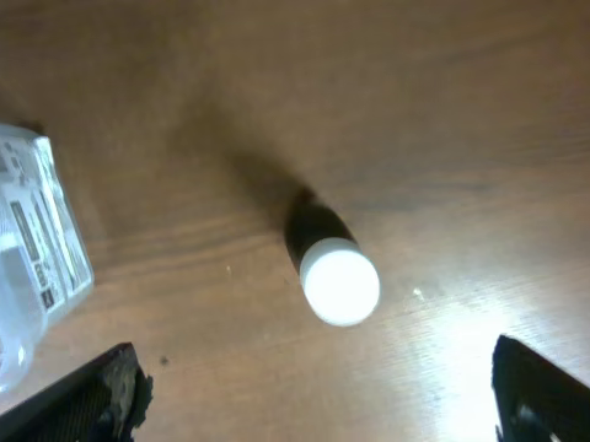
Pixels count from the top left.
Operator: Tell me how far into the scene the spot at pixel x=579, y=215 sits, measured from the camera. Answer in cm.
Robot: 29.2 cm
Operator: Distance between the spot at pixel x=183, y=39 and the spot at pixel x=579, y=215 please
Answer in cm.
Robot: 30.7 cm
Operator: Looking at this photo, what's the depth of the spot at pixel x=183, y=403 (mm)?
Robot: 292 mm
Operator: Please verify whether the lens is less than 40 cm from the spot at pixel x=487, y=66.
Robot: yes
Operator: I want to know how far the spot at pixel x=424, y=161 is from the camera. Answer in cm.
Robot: 27.9 cm
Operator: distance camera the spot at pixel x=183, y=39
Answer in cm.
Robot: 25.7 cm
